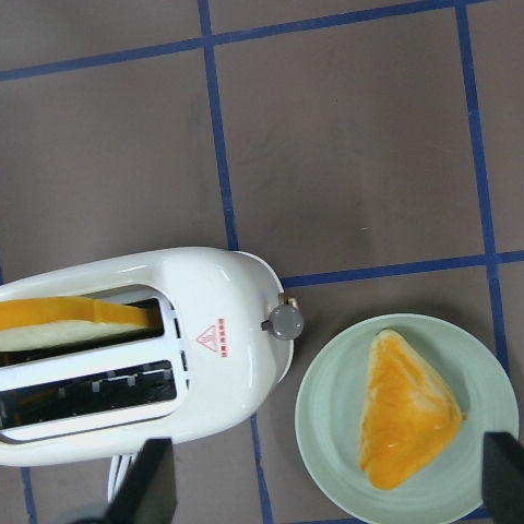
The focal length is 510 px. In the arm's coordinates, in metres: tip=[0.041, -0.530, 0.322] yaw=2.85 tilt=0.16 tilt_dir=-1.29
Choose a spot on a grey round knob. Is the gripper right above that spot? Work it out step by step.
Grey round knob: pixel (286, 321)
Where the gripper would land: (332, 330)
Offset right in the picture: about -0.029 m
Offset up in the picture: about 0.023 m
Picture right, in the arm's axes = (cos(yaw), sin(yaw)) = (cos(2.85), sin(2.85)) = (-0.958, 0.287)
Picture up, in the arm's axes = (-sin(yaw), cos(yaw)) = (-0.287, -0.958)
Move = offset right * picture right + offset up * picture up = -0.029 * (-0.958, 0.287) + 0.023 * (-0.287, -0.958) = (0.021, -0.030) m
Target = tip + move = (0.041, -0.530) + (0.021, -0.030) = (0.062, -0.560) m
Length of the move = sqrt(0.021^2 + (-0.030)^2) = 0.037 m
Lined up (within 0.02 m)? 0.037 >= 0.02, so no
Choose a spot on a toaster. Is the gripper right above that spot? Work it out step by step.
Toaster: pixel (72, 403)
Where the gripper would land: (332, 330)
Offset right in the picture: about -0.196 m
Offset up in the picture: about -0.040 m
Picture right, in the arm's axes = (cos(yaw), sin(yaw)) = (cos(2.85), sin(2.85)) = (-0.958, 0.287)
Picture up, in the arm's axes = (-sin(yaw), cos(yaw)) = (-0.287, -0.958)
Move = offset right * picture right + offset up * picture up = -0.196 * (-0.958, 0.287) + (-0.040) * (-0.287, -0.958) = (0.199, -0.018) m
Target = tip + move = (0.041, -0.530) + (0.199, -0.018) = (0.240, -0.548) m
Length of the move = sqrt(0.199^2 + (-0.018)^2) = 0.200 m
Lined up (within 0.02 m)? 0.200 >= 0.02, so no
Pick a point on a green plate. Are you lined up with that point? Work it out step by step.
Green plate: pixel (443, 491)
Where the gripper would land: (332, 330)
Offset right in the picture: about 0.100 m
Offset up in the picture: about -0.152 m
Picture right, in the arm's axes = (cos(yaw), sin(yaw)) = (cos(2.85), sin(2.85)) = (-0.958, 0.287)
Picture up, in the arm's axes = (-sin(yaw), cos(yaw)) = (-0.287, -0.958)
Move = offset right * picture right + offset up * picture up = 0.100 * (-0.958, 0.287) + (-0.152) * (-0.287, -0.958) = (-0.052, 0.174) m
Target = tip + move = (0.041, -0.530) + (-0.052, 0.174) = (-0.011, -0.356) m
Length of the move = sqrt((-0.052)^2 + 0.174^2) = 0.182 m
Lined up (within 0.02 m)? 0.182 >= 0.02, so no
